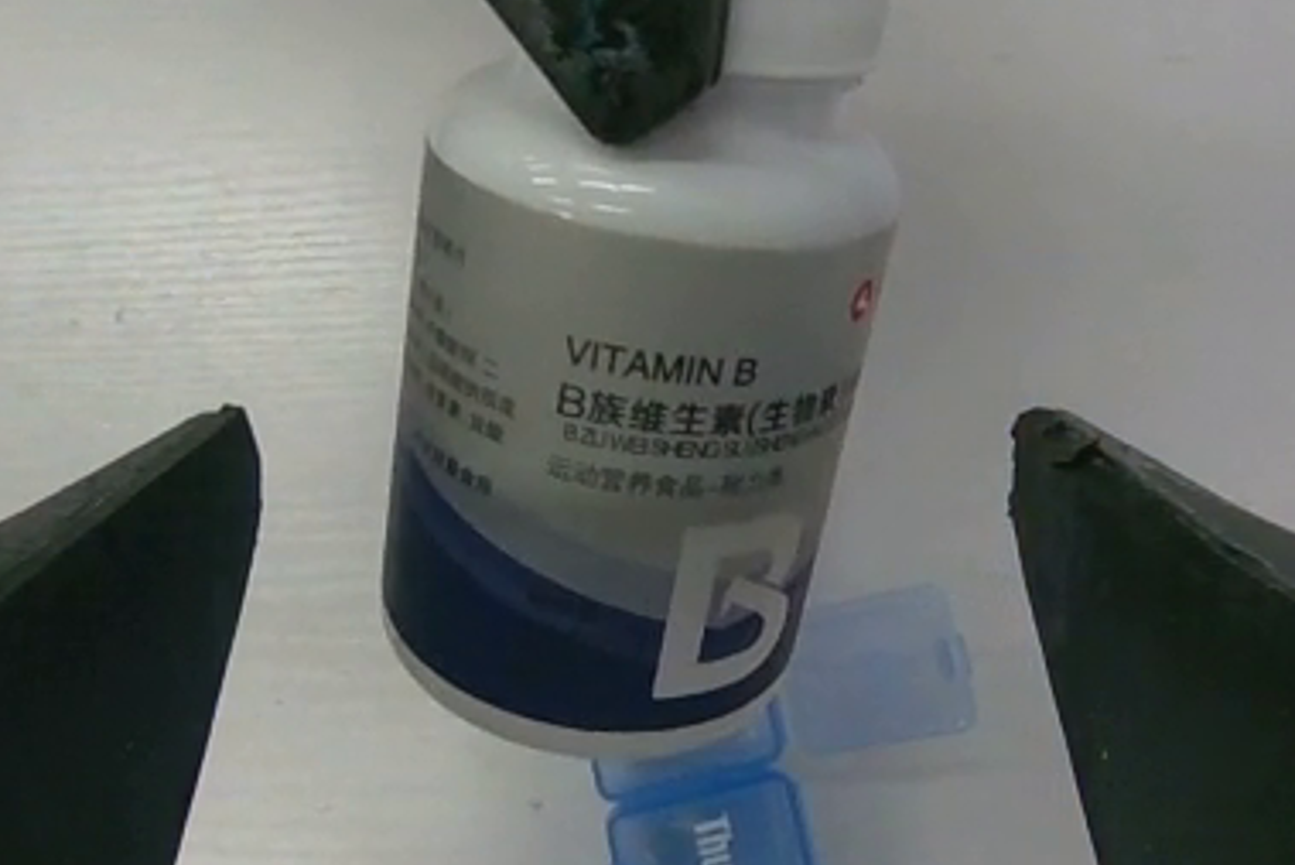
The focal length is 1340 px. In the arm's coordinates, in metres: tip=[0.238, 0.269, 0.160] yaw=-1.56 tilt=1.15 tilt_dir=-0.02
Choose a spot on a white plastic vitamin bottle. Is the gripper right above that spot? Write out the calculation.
White plastic vitamin bottle: pixel (637, 333)
Going straight down, the gripper lands at: (632, 435)
Error right in the picture ≈ -0.002 m
Error up in the picture ≈ 0.005 m
Picture right, in the arm's axes = (cos(yaw), sin(yaw)) = (cos(-1.56), sin(-1.56)) = (0.011, -1.000)
Picture up, in the arm's axes = (-sin(yaw), cos(yaw)) = (1.000, 0.011)
Move = error right × picture right + error up × picture up = -0.002 × (0.011, -1.000) + 0.005 × (1.000, 0.011) = (0.005, 0.002) m
Goal = tip + move = (0.238, 0.269) + (0.005, 0.002) = (0.243, 0.271) m
Length of the move = √(0.005² + 0.002²) = 0.005 m
Lined up (within 0.02 m)? 0.005 < 0.02, so yes
